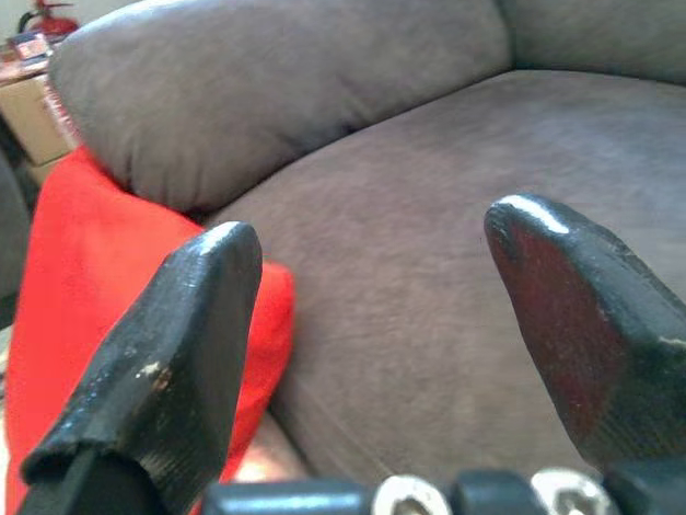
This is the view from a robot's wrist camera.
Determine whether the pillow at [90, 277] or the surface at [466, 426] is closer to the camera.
the surface at [466, 426]

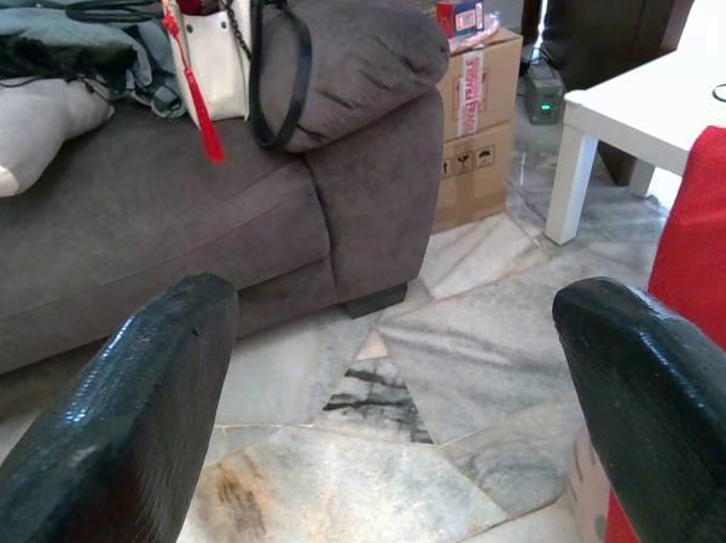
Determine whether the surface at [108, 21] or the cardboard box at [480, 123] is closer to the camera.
the surface at [108, 21]

